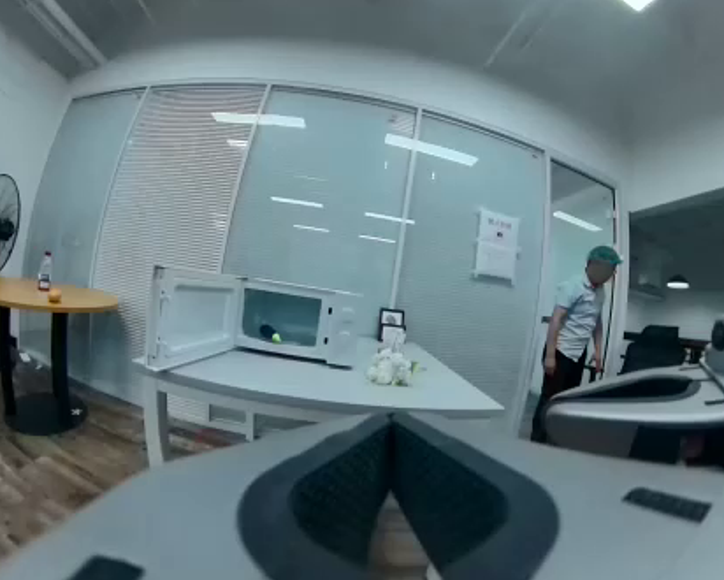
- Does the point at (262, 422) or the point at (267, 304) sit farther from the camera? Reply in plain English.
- Comparing how far the point at (262, 422) and the point at (267, 304) are from the camera, the farther is the point at (262, 422).
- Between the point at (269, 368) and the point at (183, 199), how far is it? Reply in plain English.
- Straight-line distance, the point at (183, 199) to the point at (269, 368): 1.46 m.
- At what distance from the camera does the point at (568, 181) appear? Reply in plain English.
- Measured from the camera, the point at (568, 181) is 1.77 m away.
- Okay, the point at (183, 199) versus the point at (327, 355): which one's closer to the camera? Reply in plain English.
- Of the point at (183, 199) and the point at (327, 355), nearest the camera position is the point at (327, 355).
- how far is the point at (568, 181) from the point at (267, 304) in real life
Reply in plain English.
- A string stretched from the point at (267, 304) to the point at (568, 181) would measure 2.44 m.
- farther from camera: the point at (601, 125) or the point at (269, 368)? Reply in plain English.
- Of the point at (601, 125) and the point at (269, 368), the one with the larger depth is the point at (601, 125).
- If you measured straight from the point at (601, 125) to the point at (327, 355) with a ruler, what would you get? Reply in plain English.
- A straight line from the point at (601, 125) to the point at (327, 355) would be 3.24 m long.
